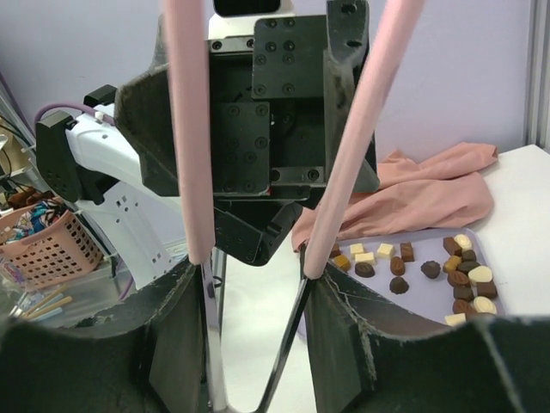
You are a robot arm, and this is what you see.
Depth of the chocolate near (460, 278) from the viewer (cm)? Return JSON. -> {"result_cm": 58}
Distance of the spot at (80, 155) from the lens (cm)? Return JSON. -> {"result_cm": 38}
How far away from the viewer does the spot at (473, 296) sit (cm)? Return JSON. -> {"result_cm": 56}
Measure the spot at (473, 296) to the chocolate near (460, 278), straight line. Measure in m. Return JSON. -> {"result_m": 0.03}
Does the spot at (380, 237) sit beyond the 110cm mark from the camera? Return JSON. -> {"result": false}
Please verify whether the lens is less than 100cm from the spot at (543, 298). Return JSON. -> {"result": true}
